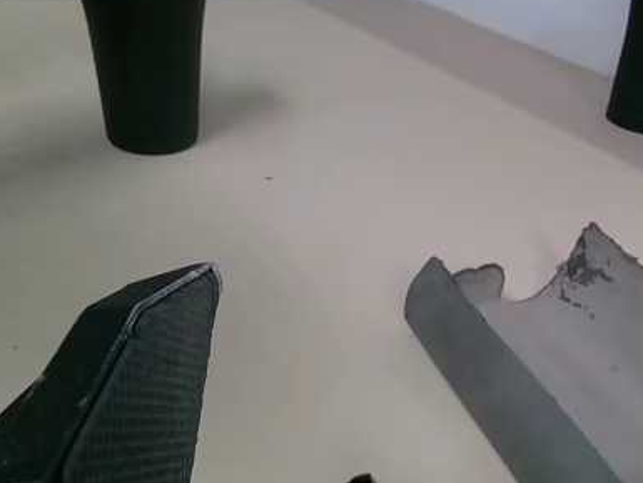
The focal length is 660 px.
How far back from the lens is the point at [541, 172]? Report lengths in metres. 0.480 metres
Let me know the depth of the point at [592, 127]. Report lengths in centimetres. 57.2 centimetres
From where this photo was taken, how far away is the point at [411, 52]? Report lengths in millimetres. 706 millimetres
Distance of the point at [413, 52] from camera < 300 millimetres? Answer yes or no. no
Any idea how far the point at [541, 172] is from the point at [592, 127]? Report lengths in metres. 0.130 metres
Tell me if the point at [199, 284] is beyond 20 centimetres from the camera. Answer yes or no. no
